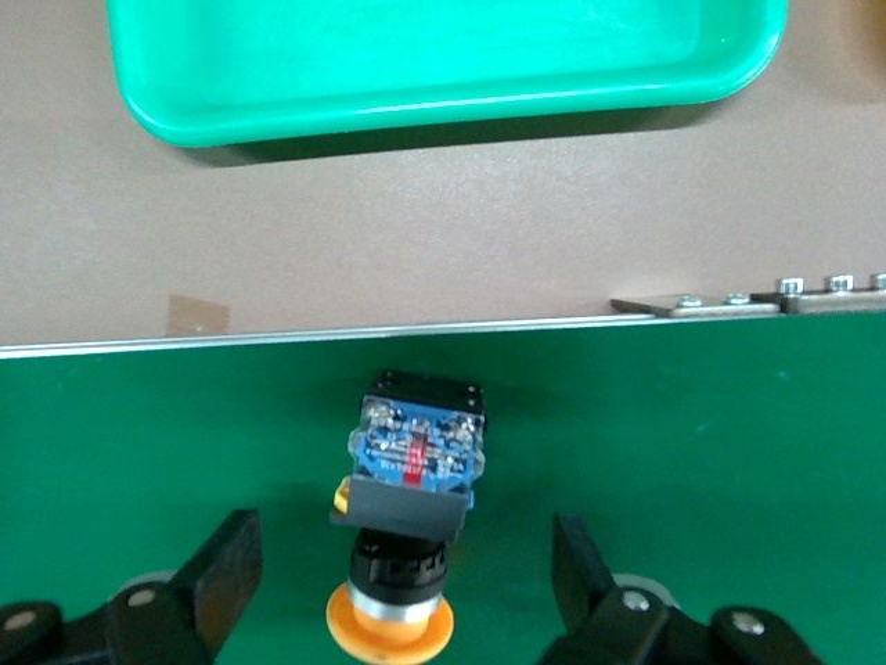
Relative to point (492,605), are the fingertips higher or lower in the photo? Higher
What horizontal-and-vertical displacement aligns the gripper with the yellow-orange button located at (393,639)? Left by 0.4 centimetres / down by 2.2 centimetres
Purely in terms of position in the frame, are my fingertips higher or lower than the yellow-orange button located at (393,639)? Higher
